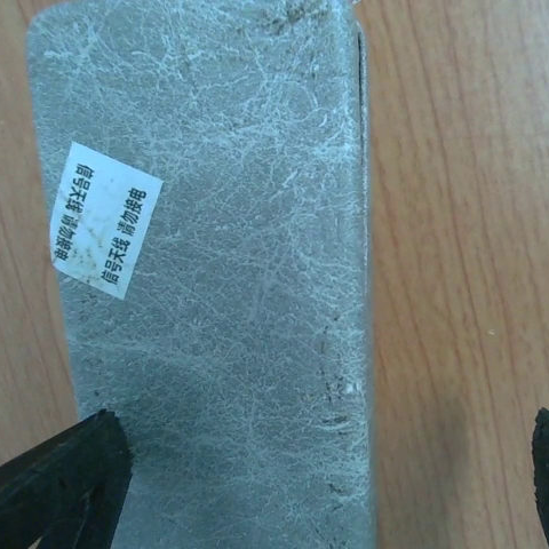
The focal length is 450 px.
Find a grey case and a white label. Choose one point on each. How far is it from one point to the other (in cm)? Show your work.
Grey case: at (229, 360), depth ≈ 8.7 cm
White label: at (108, 199), depth ≈ 8.4 cm
Offset across the image ≈ 3.8 cm
Depth offset = 8.7 − 8.4 = 0.3 cm
Distance = √(offset across the image² + depth offset²) = √(3.8² + 0.3²) = 3.8 cm
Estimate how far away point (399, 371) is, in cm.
12.2
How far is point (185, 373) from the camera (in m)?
0.088
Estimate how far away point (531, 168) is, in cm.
10.9
